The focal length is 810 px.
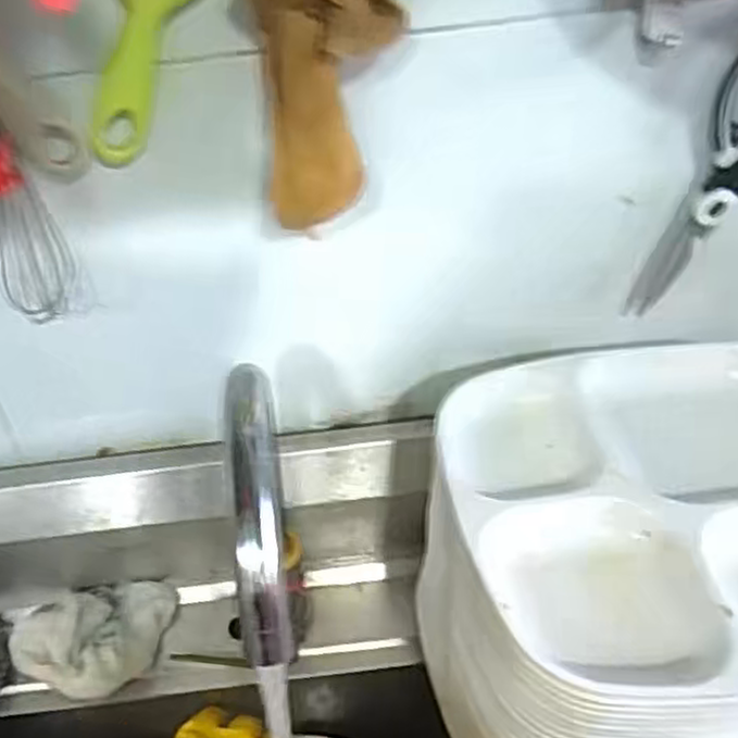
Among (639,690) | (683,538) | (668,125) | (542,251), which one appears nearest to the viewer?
(639,690)

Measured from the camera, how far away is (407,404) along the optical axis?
0.639 m

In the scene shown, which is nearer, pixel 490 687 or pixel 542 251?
pixel 490 687

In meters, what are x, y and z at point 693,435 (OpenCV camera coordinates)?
(0.199, 0.043, 0.534)

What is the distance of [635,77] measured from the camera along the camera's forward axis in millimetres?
498

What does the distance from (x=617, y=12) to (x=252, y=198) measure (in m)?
0.216

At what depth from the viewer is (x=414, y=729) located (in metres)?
0.681

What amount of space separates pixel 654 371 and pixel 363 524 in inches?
9.70

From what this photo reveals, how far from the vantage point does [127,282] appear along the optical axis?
0.522 m

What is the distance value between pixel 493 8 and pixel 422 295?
7.25 inches

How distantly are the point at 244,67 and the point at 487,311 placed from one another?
249mm

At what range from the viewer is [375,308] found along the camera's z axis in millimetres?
573

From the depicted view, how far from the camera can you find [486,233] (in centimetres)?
55.7

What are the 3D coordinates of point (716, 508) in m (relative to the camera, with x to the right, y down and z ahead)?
(0.192, 0.080, 0.477)

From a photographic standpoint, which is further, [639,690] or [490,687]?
[490,687]

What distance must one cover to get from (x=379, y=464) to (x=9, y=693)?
1.125 ft

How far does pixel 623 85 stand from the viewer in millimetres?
501

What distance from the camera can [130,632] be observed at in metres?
0.611

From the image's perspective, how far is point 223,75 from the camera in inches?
17.53

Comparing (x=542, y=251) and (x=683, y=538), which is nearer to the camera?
(x=683, y=538)

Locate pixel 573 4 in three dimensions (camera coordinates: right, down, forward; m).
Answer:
(0.102, -0.185, 0.461)

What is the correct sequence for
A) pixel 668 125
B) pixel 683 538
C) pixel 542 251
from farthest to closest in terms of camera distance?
pixel 542 251 → pixel 668 125 → pixel 683 538

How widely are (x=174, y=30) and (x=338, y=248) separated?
0.164 metres
